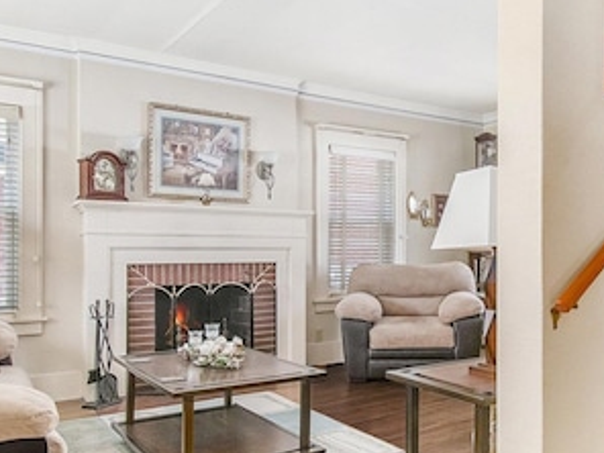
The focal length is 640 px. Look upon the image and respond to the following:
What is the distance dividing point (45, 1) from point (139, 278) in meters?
2.02

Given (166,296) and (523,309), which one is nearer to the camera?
(523,309)

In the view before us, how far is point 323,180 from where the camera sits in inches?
243

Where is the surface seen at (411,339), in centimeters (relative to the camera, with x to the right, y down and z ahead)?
(89, 92, 505)

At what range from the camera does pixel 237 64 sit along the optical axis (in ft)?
18.3

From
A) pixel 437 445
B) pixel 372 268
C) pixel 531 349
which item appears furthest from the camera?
pixel 372 268

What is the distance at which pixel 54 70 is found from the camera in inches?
206

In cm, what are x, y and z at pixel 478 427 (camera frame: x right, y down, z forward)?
(58, 66, 200)

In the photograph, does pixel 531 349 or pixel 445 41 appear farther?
pixel 445 41

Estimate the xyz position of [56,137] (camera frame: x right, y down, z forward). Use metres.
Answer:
(-1.74, -0.64, 5.22)

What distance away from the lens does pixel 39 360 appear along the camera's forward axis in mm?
5106

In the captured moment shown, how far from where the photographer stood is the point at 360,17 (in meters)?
4.30

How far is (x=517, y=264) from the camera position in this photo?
1775 mm

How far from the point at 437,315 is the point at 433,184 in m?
1.78

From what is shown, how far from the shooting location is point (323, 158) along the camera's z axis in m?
6.16

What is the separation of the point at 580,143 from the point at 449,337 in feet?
11.5

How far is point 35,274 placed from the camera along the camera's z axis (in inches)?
201

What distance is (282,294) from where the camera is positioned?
574cm

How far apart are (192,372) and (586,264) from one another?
7.48 ft

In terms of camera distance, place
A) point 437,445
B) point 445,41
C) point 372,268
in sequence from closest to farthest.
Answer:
1. point 437,445
2. point 445,41
3. point 372,268

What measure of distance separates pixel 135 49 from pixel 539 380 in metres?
4.46

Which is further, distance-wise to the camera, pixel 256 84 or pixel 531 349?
pixel 256 84

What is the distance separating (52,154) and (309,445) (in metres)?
3.15
